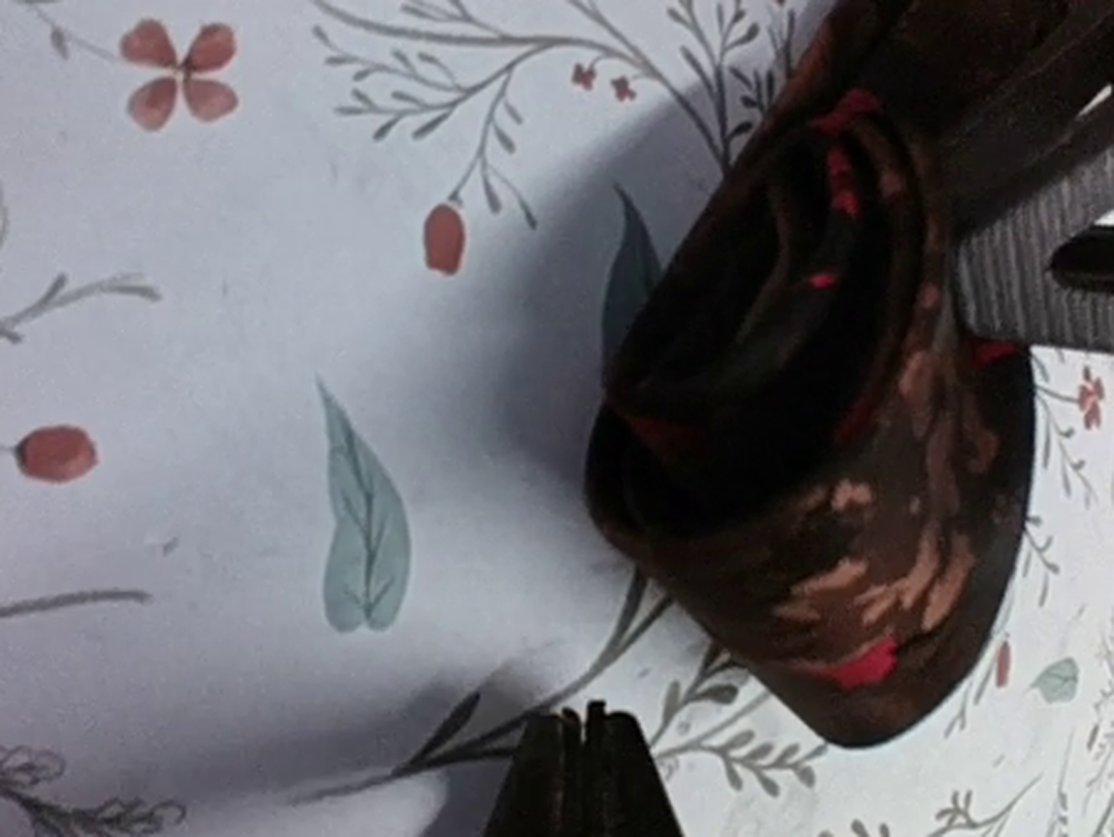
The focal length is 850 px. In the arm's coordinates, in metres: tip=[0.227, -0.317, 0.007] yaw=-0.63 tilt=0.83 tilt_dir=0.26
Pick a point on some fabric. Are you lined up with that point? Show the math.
Fabric: at (813, 459)
Spot straight below the gripper: (564, 735)
Error right in the picture ≈ 0.006 m
Error up in the picture ≈ 0.036 m
Picture right, in the arm's axes = (cos(yaw), sin(yaw)) = (cos(-0.63), sin(-0.63)) = (0.808, -0.589)
Picture up, in the arm's axes = (-sin(yaw), cos(yaw)) = (0.589, 0.808)
Move = error right × picture right + error up × picture up = 0.006 × (0.808, -0.589) + 0.036 × (0.589, 0.808) = (0.026, 0.026) m
New position = tip + move = (0.227, -0.317) + (0.026, 0.026) = (0.253, -0.291) m
Distance to move = √(0.026² + 0.026²) = 0.037 m
Lined up (within 0.02 m)? 0.037 ≥ 0.02, so no
